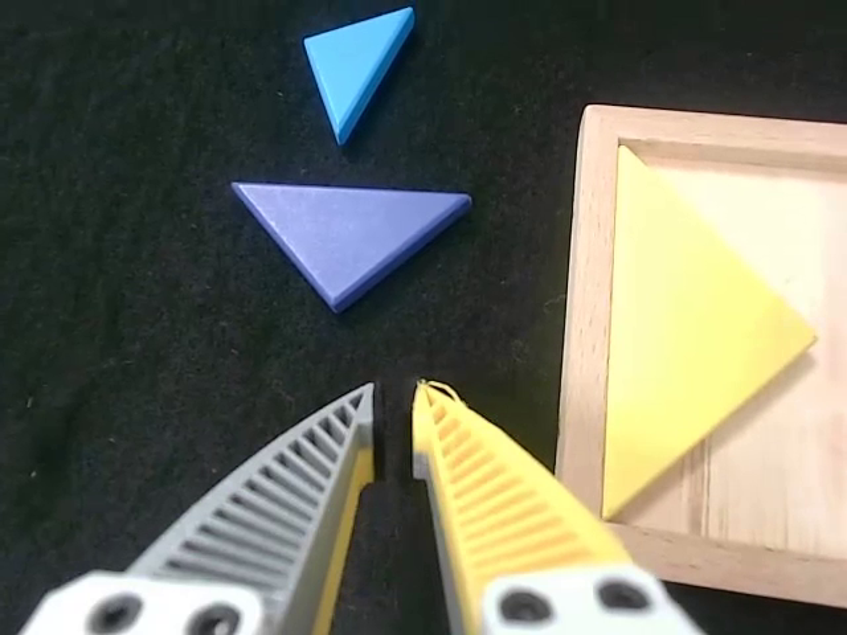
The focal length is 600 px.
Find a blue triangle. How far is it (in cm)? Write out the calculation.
Position in the image: (346, 238)
Edge pixels: (346, 308), (352, 189)
Size in the image = sqrt((352 - 346)^2 + (308 - 189)^2) = 119 px
Physical size: about 3.2 cm
Distance = focal length * physical size / size in the image = 600 * 3.2 / 119 = 16.1 cm
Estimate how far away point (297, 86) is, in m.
0.181
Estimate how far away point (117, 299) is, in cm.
16.6
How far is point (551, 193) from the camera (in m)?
0.166
